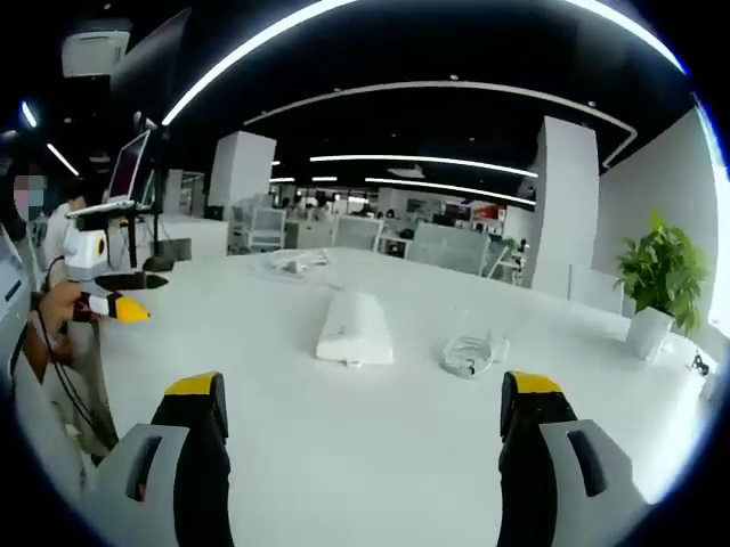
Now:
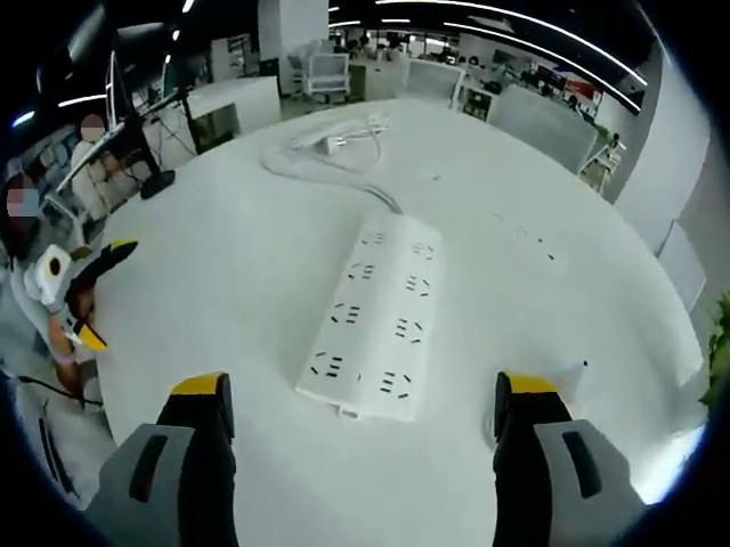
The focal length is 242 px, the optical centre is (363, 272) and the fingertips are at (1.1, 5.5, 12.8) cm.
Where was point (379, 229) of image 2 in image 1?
[344, 297]
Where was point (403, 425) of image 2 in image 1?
[387, 366]
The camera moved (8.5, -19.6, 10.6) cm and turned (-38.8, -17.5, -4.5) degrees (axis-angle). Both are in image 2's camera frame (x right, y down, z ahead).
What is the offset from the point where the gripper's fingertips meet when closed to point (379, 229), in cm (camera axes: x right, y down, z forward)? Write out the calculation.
Match in image 1: (344, 297)
Lens distortion: small
With the camera's turn undone = (344, 297) rotated by (38.8, 17.5, 4.5) degrees = (431, 114)
Parallax in y = 114 - 229 = -115 px
Pixels from centre = 114 - 272 = -158 px
Depth = (focal length * move down - pixels from centre * move ahead) / parallax = (242 * (-19.6) - (-158) * 10.6) / (-115) = (-4743.2 - (-1674.8)) / (-115) = -3068.4 / (-115) = 26.7 cm
Right of the camera = (x - centre x) * depth / focal length = (379 - 363) * 26.7 / 242 = 1.8 cm
Down from the camera = (y - centre y) * depth / focal length = (229 - 272) * 26.7 / 242 = -4.7 cm
Offset = (right, down, depth) - fingertips = (1.8, -4.7, 26.7) - (1.1, 5.5, 12.8) = (0.7, -10.2, 13.9) cm
Between the fingers? no
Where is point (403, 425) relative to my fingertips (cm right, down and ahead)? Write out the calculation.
Match in image 1: (387, 366)
Lens distortion: large, but it has little effect on this depth
With the camera's turn undone = (387, 366) rotated by (38.8, 17.5, 4.5) degrees = (466, 200)
Parallax in y = 200 - 425 = -225 px
Pixels from centre = 200 - 272 = -72 px
Depth = (focal length * move down - pixels from centre * move ahead) / parallax = (242 * (-19.6) - (-72) * 10.6) / (-225) = (-4743.2 - (-763.2)) / (-225) = -3980 / (-225) = 17.7 cm
Right of the camera ≈ 3.4 cm
Down from the camera ≈ 13.3 cm
Offset = (right, down, depth) - fingertips = (3.4, 13.3, 17.7) - (1.1, 5.5, 12.8) = (2.3, 7.8, 4.9) cm
Between the fingers? no
